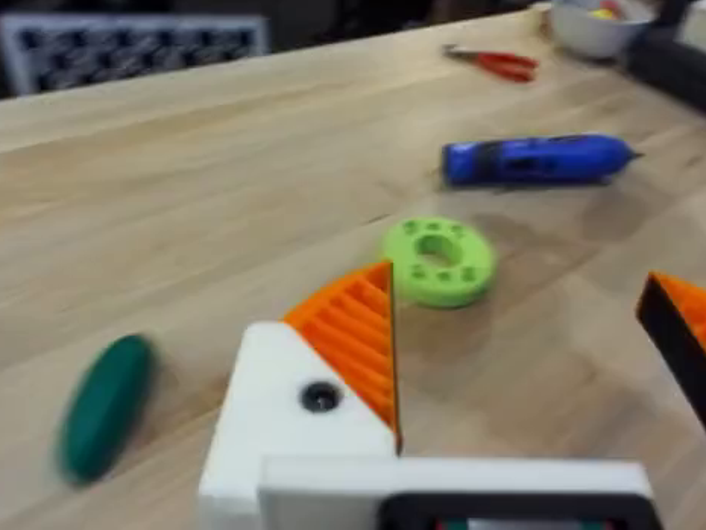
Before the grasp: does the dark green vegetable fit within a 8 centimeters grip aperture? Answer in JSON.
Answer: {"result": true}
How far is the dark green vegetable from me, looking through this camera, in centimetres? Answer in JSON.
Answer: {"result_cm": 29.6}
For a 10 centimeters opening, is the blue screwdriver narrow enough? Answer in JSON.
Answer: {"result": true}
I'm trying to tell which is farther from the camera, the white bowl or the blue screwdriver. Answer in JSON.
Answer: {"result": "white bowl"}
